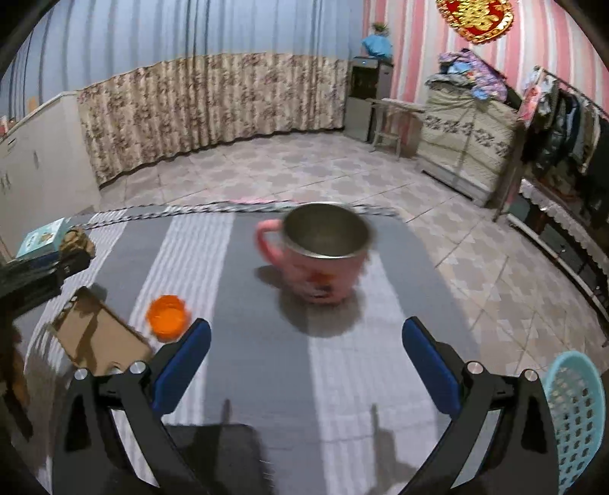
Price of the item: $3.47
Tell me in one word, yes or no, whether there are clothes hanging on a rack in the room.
Yes

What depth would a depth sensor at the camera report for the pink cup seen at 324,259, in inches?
6.5 inches

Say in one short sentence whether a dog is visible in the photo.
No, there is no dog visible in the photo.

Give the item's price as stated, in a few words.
$3.47

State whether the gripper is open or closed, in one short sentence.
The gripper is open.

